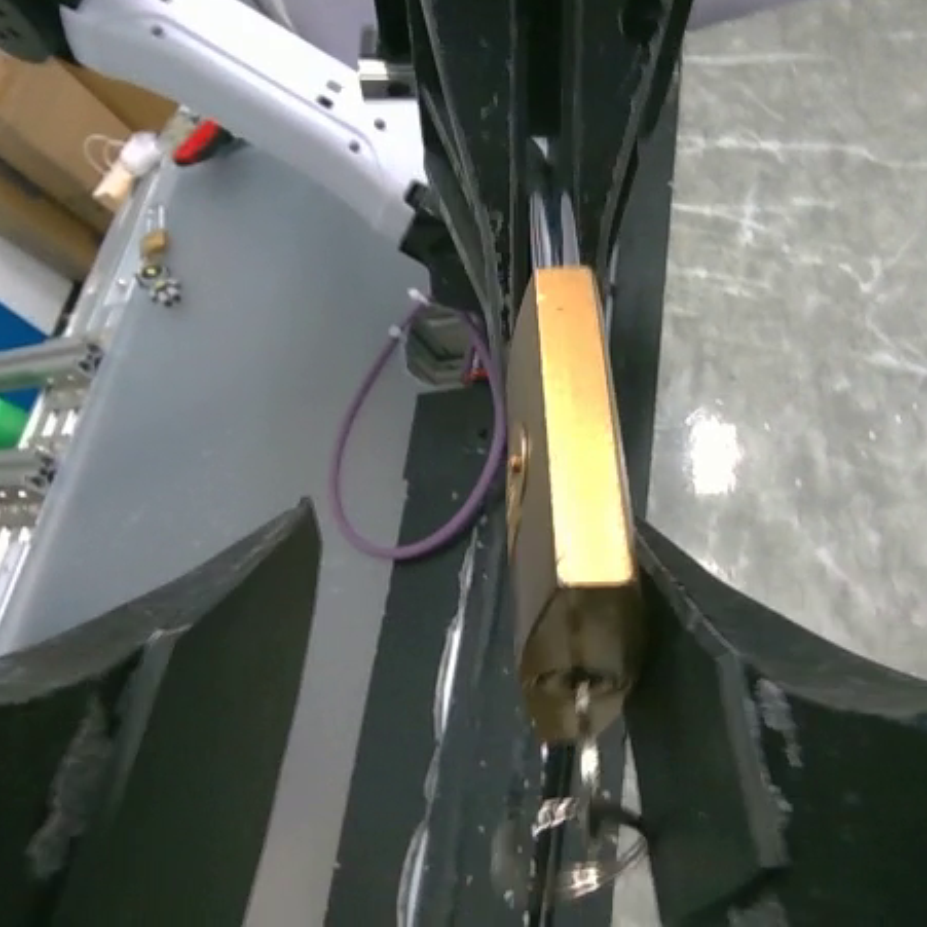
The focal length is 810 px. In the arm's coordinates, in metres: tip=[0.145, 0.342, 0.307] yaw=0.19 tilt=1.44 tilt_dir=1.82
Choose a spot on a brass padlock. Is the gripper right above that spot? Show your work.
Brass padlock: pixel (566, 484)
Where the gripper would land: (750, 766)
Gap right in the image ≈ 0.034 m (measured in the arm's xy plane; from this camera angle, the point appears left of the landing spot)
Gap up in the image ≈ -0.016 m (measured in the arm's xy plane; from this camera angle, the point appears above the landing spot)
Image right, in the arm's axes = (cos(yaw), sin(yaw)) = (cos(0.19), sin(0.19)) = (0.982, 0.189)
Image up, in the arm's axes = (-sin(yaw), cos(yaw)) = (-0.189, 0.982)
Move = gap right × image right + gap up × image up = 0.034 × (0.982, 0.189) + (-0.016) × (-0.189, 0.982) = (0.036, -0.009) m
Goal = tip + move = (0.145, 0.342) + (0.036, -0.009) = (0.181, 0.333) m
Length of the move = √(0.036² + (-0.009)²) = 0.037 m
Lined up (within 0.02 m)? 0.037 ≥ 0.02, so no
